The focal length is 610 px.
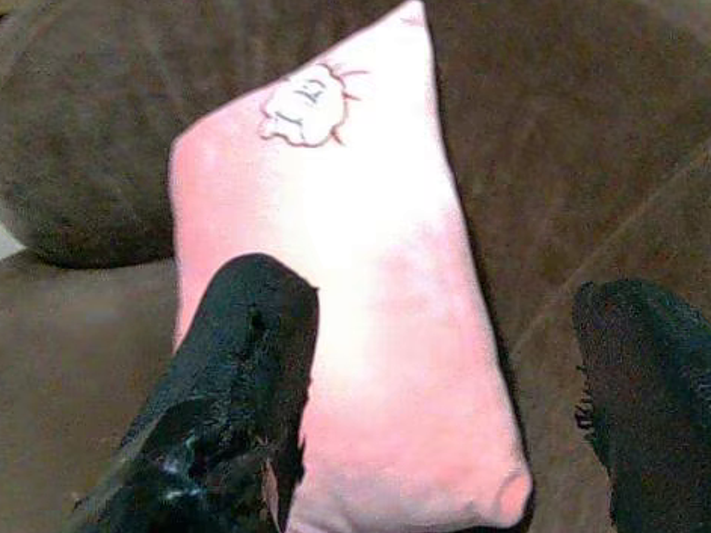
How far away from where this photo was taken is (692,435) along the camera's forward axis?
0.06m

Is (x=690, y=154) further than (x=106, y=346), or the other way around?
(x=106, y=346)

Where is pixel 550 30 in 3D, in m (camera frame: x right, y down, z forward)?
(0.144, -0.174, 0.438)

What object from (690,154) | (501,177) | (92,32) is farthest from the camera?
(92,32)

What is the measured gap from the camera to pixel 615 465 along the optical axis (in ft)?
0.28

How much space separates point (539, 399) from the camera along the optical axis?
1.368 feet

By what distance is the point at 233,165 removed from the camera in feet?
1.61

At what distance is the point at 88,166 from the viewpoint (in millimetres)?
644

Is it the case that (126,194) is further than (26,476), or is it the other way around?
(126,194)

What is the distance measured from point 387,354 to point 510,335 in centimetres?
11.5

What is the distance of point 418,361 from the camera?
0.40 meters

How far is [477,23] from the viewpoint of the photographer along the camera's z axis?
476 mm

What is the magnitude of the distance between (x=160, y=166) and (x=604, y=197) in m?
0.46

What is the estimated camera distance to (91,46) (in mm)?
605

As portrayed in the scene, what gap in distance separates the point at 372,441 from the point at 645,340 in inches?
12.82

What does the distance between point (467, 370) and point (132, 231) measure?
44.6 centimetres

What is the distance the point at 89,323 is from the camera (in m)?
0.64

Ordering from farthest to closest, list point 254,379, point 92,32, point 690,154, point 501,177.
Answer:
1. point 92,32
2. point 501,177
3. point 690,154
4. point 254,379

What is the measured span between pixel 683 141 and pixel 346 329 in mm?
241

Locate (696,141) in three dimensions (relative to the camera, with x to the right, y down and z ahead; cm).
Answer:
(20.6, -7.5, 35.3)

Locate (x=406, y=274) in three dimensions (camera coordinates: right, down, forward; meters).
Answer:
(0.036, 0.005, 0.416)

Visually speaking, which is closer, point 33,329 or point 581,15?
point 581,15

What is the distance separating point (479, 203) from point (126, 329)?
373 mm
